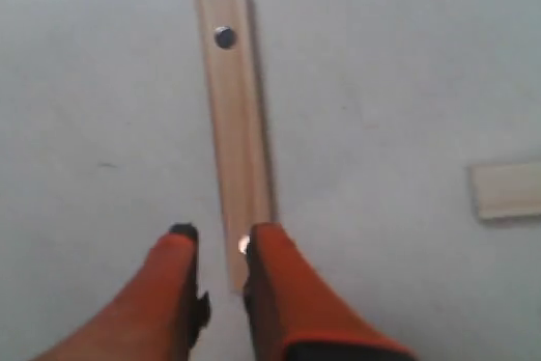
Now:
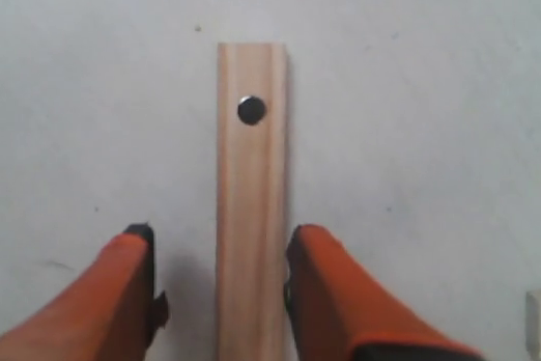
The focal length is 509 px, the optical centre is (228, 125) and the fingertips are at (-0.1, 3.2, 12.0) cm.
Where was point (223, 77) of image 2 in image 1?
[201, 15]
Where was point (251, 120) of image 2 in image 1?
[226, 46]
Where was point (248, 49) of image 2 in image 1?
out of view
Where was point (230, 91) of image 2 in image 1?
[208, 25]
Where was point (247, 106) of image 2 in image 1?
[222, 35]
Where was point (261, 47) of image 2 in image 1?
out of view
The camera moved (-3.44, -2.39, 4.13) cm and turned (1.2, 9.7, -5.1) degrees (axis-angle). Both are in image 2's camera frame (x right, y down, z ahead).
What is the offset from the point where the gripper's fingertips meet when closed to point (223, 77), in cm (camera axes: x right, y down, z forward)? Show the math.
Match in image 1: (201, 15)
Lens distortion: small
Without the rotation = (201, 15) rotated by (-1.2, -9.7, 5.1) degrees = (123, 18)
Parallax in x = 123 - 223 = -100 px
Pixels from centre = 123 - 228 = -105 px
Depth = (focal length · move right - pixels from centre · move ahead) / parallax = (509 · (-3.44) - (-105) · 4.13) / (-100) = (-1750.96 - (-433.65)) / (-100) = -1317.31 / (-100) = 13.2 cm
Right of the camera = (x - centre x) · depth / focal length = (223 - 228) · 13.2 / 509 = -0.1 cm
Down from the camera = (y - centre y) · depth / focal length = (77 - 125) · 13.2 / 509 = -1.2 cm
From the fingertips = (right, down, depth) - fingertips = (-0.1, -1.2, 13.2) - (-0.1, 3.2, 12.0) = (0.0, -4.4, 1.2) cm
Would closing now pinch that exact spot? no
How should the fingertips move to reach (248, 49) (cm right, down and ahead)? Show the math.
Match in image 1: out of view, so can't triangulate
Depth by eye ≈ 12.3 cm
Right of the camera = (x - centre x) · depth / focal length = (248 - 228) · 12.3 / 509 = 0.5 cm
Down from the camera = (y - centre y) · depth / focal length = (49 - 125) · 12.3 / 509 = -1.8 cm
From the fingertips = (right, down, depth) - fingertips = (0.5, -1.8, 12.3) - (-0.1, 3.2, 12.0) = (0.6, -5.0, 0.3) cm
Would closing now pinch that exact spot? no
